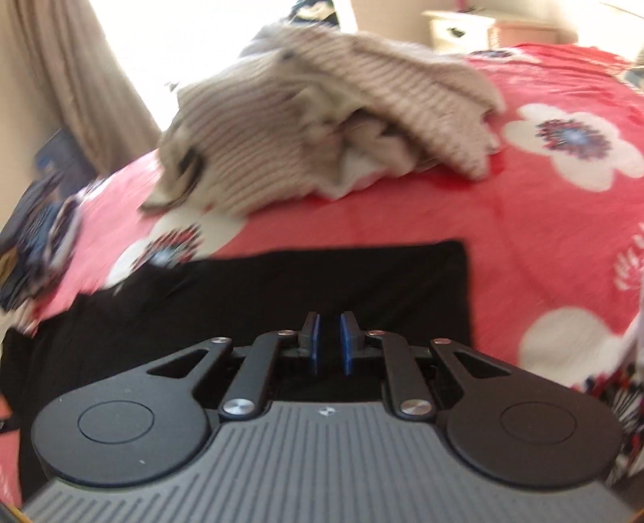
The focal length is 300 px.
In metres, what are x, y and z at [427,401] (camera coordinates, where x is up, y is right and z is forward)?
(-0.032, 0.022, 0.058)

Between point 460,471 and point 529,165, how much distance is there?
14.99 inches

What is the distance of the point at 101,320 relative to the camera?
31.3cm

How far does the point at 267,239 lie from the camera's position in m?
0.34

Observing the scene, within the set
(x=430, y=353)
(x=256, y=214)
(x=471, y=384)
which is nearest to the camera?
(x=471, y=384)

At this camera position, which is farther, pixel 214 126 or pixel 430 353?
pixel 214 126

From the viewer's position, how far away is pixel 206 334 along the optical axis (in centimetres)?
25.5

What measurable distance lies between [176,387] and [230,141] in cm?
35.3

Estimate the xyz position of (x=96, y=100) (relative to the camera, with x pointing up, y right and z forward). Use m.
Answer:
(0.834, -1.254, 1.116)

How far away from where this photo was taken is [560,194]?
0.26 m

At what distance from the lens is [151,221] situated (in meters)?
0.45

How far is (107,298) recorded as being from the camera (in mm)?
341

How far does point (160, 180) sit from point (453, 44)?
127.9 centimetres

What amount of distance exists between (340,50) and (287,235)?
22.7 cm

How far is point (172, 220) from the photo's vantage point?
431 millimetres

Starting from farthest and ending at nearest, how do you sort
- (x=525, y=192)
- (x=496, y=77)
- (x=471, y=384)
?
(x=496, y=77), (x=525, y=192), (x=471, y=384)

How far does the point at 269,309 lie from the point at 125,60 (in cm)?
165.6

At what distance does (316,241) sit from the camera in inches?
12.26

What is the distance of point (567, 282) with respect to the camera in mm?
199

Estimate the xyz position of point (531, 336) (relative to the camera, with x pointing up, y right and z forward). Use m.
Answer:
(-0.063, 0.155, 0.184)

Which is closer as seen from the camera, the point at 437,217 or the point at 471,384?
the point at 471,384

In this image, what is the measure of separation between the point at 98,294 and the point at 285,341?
0.42m

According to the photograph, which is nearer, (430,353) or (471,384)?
(471,384)
